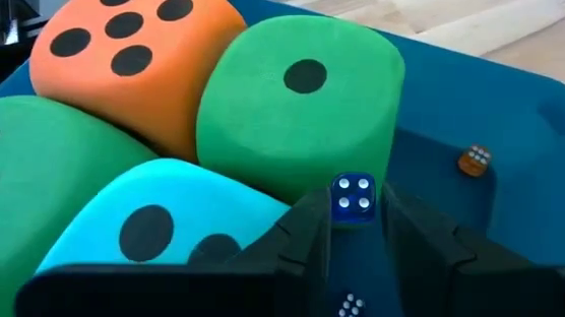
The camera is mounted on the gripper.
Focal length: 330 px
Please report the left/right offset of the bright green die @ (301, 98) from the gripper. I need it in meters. 0.02 m left
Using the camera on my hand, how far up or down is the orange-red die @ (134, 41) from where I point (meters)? 0.05 m up
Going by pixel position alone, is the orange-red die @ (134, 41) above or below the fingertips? Above
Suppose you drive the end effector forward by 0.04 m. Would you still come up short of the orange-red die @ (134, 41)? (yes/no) Yes
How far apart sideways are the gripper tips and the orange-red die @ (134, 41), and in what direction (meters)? 0.09 m left
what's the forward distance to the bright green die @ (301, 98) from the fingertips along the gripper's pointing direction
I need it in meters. About 0.03 m
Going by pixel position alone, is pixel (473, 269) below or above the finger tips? Below
